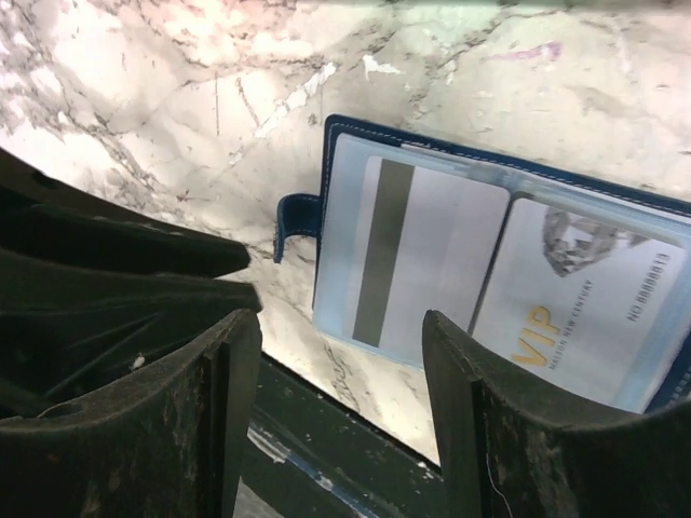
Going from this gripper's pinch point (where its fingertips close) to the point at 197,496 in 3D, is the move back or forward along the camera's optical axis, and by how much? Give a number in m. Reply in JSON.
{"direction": "back", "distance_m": 0.059}

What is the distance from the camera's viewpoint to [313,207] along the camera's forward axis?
0.719 ft

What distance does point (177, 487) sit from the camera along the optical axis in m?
0.081

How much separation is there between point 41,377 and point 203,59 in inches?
6.65

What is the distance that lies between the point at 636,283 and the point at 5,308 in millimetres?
188

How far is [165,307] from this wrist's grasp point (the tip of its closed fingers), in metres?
0.063

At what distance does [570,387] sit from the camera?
0.173 metres

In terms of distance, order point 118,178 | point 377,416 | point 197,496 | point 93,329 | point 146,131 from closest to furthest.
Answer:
point 197,496, point 93,329, point 377,416, point 146,131, point 118,178

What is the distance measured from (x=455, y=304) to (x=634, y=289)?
0.210ft

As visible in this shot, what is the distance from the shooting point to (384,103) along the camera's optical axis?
0.191m

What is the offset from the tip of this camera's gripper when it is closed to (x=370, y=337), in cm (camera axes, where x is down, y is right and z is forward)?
(1.6, 1.4, 6.5)

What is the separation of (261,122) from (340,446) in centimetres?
18.8

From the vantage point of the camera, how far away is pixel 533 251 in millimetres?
165

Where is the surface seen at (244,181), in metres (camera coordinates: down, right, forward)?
(-0.041, -0.054, 0.253)

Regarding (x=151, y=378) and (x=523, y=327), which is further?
(x=523, y=327)

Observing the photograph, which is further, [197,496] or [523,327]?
[523,327]

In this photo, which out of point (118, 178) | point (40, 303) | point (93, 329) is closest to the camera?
point (40, 303)

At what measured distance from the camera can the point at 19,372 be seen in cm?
14.9

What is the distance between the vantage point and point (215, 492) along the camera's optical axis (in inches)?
3.95

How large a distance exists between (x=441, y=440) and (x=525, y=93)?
0.386ft

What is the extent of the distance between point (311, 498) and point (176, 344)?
0.588ft

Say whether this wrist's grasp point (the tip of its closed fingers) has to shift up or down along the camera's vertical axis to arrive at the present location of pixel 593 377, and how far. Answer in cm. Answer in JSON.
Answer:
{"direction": "down", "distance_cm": 2.3}

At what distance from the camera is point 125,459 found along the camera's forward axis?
0.208 ft

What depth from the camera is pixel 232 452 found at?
114 millimetres

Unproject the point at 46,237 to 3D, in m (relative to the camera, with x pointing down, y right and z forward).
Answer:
(-0.007, -0.102, 0.162)

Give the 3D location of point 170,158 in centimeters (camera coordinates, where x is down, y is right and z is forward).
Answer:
(-6.1, -10.6, 28.5)
